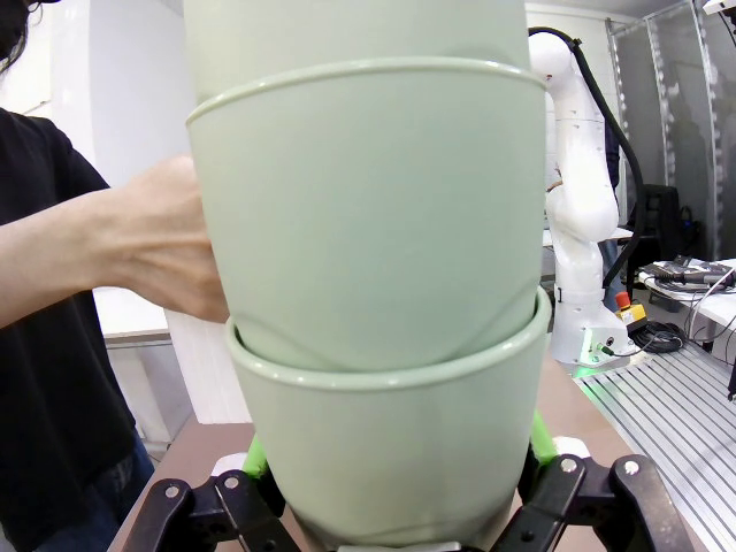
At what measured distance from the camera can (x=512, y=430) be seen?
8.7 centimetres

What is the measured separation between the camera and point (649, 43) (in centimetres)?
272.0

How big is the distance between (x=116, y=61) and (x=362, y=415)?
2.483m

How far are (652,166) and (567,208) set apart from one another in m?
3.509

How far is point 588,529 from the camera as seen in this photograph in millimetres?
310

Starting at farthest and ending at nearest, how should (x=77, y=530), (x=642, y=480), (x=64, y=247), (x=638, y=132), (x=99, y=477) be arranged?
(x=638, y=132) > (x=99, y=477) > (x=77, y=530) > (x=64, y=247) > (x=642, y=480)

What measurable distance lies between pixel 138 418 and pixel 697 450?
228.0cm

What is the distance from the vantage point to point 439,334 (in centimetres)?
7.2

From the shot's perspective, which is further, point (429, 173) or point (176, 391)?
point (176, 391)

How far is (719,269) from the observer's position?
968mm

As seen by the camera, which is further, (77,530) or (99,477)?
(99,477)

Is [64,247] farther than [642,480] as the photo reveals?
Yes

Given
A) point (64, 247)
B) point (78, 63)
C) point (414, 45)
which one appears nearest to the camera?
point (414, 45)

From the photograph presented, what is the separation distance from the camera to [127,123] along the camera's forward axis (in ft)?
6.239

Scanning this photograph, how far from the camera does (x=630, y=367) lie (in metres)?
0.818

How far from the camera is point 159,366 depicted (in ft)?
6.420

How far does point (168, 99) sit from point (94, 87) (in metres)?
0.855

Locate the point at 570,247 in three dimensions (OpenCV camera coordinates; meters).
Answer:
(0.431, -0.077, 0.828)

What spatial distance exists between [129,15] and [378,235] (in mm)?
2719

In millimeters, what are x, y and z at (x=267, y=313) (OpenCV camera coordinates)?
(-19, 6, 76)

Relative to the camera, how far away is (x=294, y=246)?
6.8cm

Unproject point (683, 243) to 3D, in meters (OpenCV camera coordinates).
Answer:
(2.503, -0.322, 2.668)

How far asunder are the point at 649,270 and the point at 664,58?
296.5cm
